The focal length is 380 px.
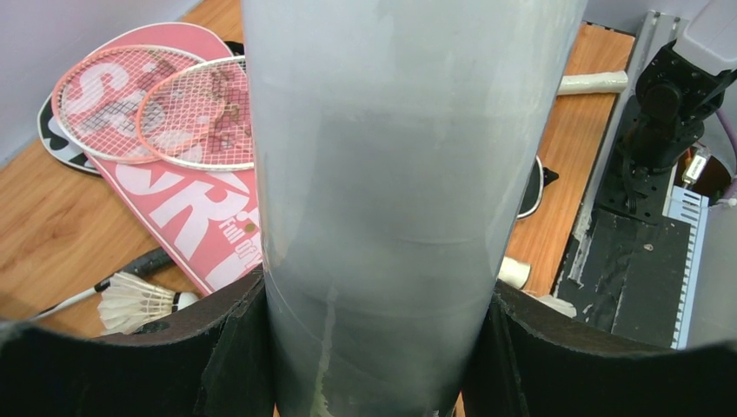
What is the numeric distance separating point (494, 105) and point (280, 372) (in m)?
0.088

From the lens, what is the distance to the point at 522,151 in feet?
0.221

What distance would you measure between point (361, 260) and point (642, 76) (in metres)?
0.454

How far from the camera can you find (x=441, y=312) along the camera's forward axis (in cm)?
7.9

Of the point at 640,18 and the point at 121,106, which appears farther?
the point at 640,18

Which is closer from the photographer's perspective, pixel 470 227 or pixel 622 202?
pixel 470 227

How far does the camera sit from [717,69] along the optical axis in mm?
336

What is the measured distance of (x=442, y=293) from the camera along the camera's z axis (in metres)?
0.076

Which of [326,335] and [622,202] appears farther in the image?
[622,202]

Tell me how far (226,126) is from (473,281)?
1.546ft

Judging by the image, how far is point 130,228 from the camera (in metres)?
0.458

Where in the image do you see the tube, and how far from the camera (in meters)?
(391, 174), 0.062 meters

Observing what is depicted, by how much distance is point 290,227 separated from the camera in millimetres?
74

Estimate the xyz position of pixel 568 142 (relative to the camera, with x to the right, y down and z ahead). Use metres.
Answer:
(0.258, -0.093, 0.497)

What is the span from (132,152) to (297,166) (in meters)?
0.500

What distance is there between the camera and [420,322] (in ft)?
0.258

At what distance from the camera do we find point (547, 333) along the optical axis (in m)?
0.072

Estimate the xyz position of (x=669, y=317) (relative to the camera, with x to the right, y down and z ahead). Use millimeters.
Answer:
(300, 108, 379)
